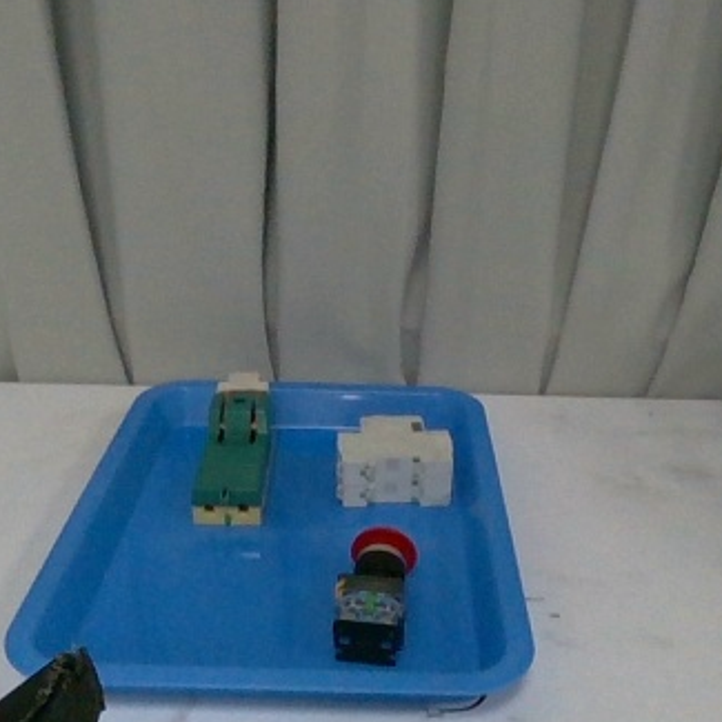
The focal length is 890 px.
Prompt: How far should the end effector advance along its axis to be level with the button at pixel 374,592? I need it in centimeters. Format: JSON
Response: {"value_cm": 29.5}

